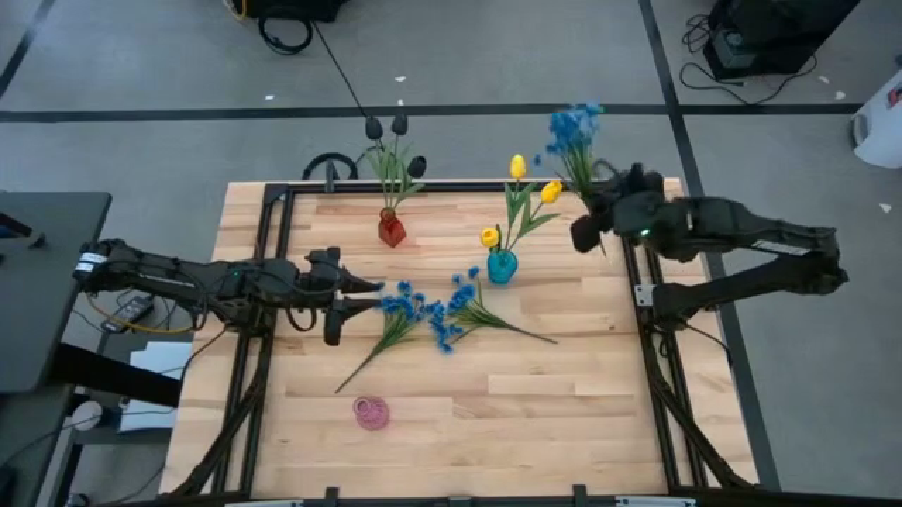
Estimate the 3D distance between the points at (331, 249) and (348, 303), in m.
0.120
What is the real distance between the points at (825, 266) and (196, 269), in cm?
99.9
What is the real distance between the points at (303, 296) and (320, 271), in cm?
6.3
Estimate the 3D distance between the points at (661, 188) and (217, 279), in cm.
76.3
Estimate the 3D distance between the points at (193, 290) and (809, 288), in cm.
108.0
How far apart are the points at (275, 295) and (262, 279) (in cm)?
3.3
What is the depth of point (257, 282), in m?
0.691
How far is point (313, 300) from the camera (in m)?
0.784
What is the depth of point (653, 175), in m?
0.755
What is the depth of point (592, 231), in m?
0.732
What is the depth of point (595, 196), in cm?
80.7
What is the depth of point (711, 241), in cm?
61.4
